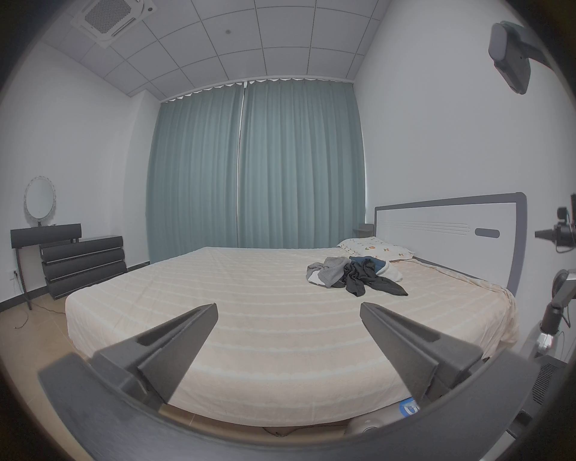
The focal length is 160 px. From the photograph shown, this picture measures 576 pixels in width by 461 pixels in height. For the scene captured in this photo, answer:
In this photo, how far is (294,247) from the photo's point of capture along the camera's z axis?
197.2cm

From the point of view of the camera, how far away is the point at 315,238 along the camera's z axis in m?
1.972

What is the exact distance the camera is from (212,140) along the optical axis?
187.8 cm

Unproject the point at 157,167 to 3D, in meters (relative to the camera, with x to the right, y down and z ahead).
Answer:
(-2.060, -1.002, 1.916)

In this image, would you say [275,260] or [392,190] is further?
[392,190]

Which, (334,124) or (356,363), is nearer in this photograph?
(356,363)

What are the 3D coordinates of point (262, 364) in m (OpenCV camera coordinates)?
(-0.058, 0.301, 0.281)

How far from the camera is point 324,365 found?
0.901 ft

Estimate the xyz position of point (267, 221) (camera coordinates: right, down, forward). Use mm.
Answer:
(-255, -117, 1955)

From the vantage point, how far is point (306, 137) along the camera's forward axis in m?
1.866

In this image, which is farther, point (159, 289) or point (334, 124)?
point (334, 124)

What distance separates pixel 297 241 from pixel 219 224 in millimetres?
1054

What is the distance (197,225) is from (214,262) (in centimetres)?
118.3

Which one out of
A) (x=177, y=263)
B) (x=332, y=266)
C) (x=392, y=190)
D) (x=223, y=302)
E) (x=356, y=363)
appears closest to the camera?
(x=356, y=363)

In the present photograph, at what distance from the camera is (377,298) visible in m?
0.552

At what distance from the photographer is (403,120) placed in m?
0.999

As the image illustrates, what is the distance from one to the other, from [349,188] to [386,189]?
563mm

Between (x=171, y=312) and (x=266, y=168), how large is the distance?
1.832m

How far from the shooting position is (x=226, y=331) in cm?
38.3

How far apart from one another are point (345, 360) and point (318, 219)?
175.2 centimetres

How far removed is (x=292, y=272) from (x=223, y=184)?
1.602 m

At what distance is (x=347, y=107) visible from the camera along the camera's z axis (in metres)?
1.818

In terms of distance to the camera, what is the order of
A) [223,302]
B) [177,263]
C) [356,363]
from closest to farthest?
[356,363]
[223,302]
[177,263]
